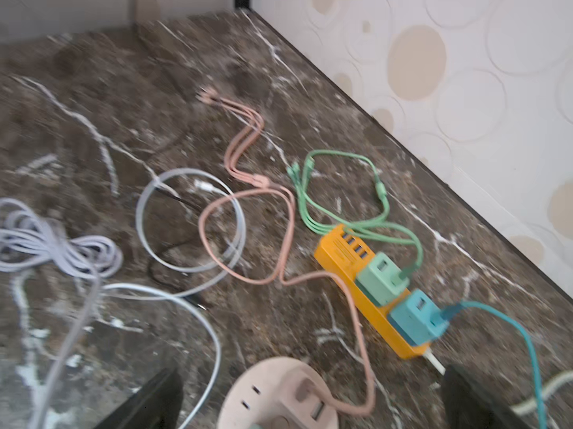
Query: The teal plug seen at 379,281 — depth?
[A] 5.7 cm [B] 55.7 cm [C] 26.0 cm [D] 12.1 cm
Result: C
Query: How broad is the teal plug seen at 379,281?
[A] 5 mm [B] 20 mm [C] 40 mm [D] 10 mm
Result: C
